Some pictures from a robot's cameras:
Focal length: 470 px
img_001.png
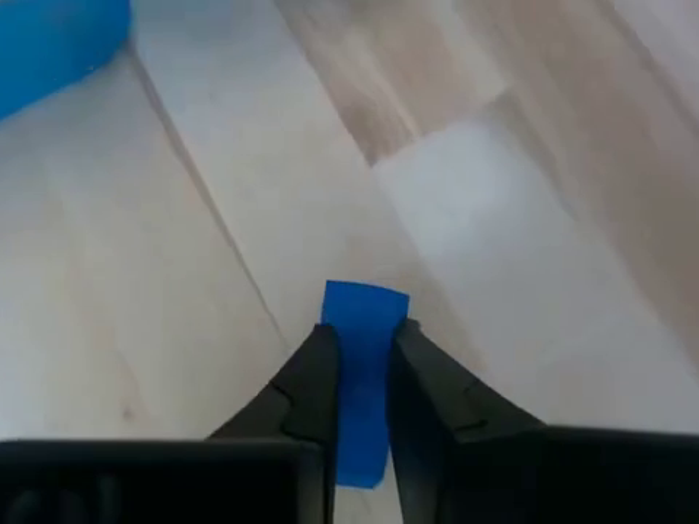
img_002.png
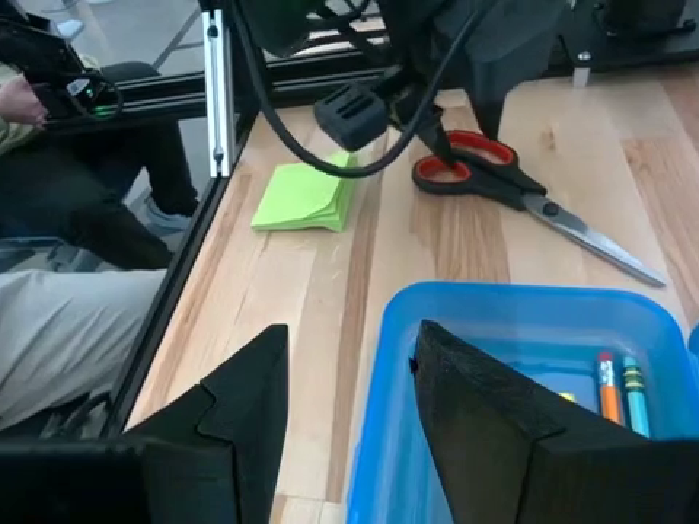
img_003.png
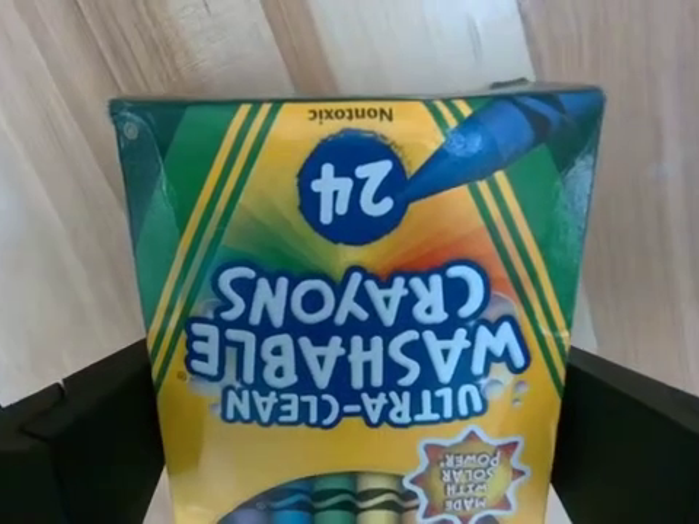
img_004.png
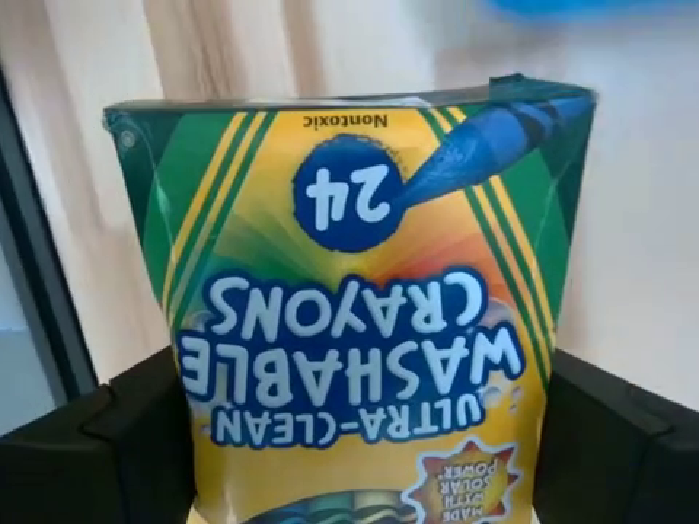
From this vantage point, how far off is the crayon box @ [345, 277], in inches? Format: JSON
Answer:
{"result_in": 2.5}
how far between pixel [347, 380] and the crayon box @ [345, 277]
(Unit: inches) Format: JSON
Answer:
{"result_in": 0.6}
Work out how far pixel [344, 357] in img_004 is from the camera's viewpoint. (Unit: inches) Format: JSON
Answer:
{"result_in": 2.6}
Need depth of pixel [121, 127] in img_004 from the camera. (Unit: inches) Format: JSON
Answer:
{"result_in": 2.4}
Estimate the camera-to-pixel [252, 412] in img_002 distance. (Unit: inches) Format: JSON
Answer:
{"result_in": 2.5}
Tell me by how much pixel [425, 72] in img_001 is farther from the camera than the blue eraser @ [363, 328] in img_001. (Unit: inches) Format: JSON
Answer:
{"result_in": 1.3}
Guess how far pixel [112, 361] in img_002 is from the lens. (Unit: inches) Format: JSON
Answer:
{"result_in": 28.5}
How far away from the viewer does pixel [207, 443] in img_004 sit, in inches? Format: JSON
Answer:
{"result_in": 2.8}
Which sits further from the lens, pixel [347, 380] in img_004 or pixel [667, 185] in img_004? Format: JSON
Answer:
{"result": "pixel [667, 185] in img_004"}
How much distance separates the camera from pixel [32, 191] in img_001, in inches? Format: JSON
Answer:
{"result_in": 5.4}
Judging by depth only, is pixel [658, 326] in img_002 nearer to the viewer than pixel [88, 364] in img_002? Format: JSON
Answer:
{"result": true}
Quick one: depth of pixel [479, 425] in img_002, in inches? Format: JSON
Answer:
{"result_in": 2.9}
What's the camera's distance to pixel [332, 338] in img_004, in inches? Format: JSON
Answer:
{"result_in": 2.6}
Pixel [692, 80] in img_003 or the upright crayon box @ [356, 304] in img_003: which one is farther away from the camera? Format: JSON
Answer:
{"result": "pixel [692, 80] in img_003"}
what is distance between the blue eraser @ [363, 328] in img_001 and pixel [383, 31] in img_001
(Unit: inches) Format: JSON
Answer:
{"result_in": 3.5}
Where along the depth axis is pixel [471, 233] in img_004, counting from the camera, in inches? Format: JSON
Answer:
{"result_in": 2.6}
